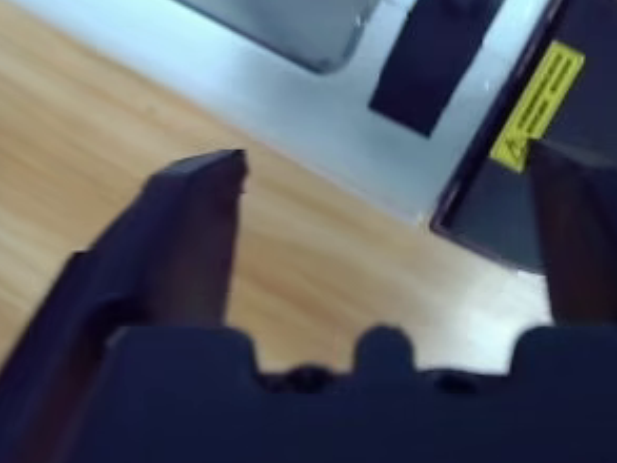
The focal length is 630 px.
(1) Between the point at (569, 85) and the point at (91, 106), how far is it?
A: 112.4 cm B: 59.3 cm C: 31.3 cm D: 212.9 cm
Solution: C: 31.3 cm
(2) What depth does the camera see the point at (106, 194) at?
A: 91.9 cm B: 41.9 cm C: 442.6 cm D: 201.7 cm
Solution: B: 41.9 cm
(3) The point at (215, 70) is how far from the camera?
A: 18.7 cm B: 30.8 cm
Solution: A: 18.7 cm
